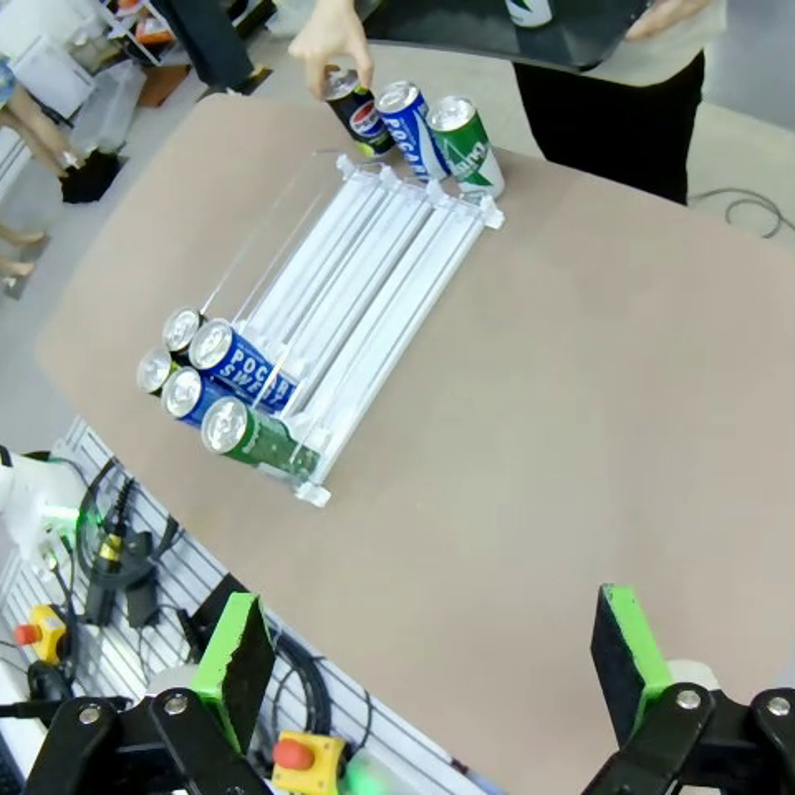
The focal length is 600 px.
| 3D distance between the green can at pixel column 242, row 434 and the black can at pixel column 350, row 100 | 39.0 centimeters. |
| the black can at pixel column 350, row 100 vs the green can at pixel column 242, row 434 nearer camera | The green can. |
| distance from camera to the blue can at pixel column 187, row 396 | 54.1 centimeters. |
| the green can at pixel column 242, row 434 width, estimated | 4.8 centimeters. |
